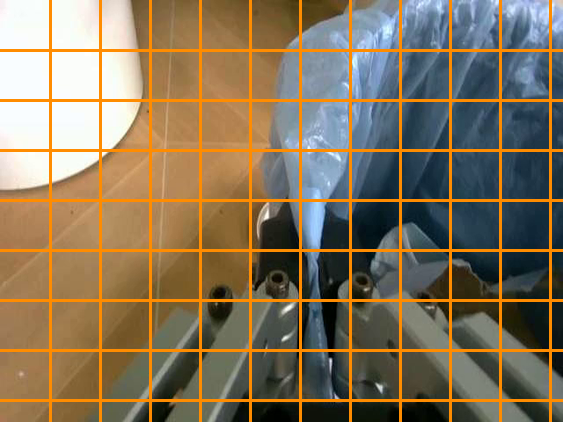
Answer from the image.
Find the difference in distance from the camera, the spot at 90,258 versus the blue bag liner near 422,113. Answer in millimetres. 233 millimeters.
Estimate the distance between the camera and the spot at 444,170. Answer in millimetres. 197 millimeters.
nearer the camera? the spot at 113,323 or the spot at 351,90 The spot at 351,90.
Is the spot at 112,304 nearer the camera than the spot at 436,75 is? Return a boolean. False
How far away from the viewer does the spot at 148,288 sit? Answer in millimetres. 408 millimeters.
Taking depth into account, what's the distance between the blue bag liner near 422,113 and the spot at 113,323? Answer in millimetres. 406 millimeters.
